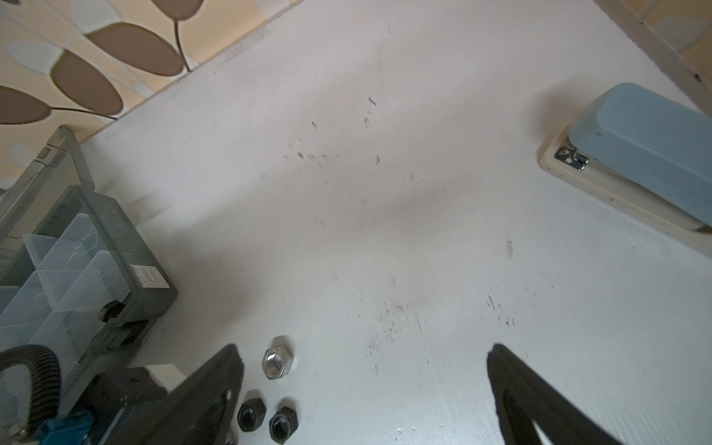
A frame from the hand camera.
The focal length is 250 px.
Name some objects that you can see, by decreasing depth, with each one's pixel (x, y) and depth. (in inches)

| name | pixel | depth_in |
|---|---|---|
| black hex nut | [251, 414] | 9.0 |
| black hex nut | [283, 424] | 8.7 |

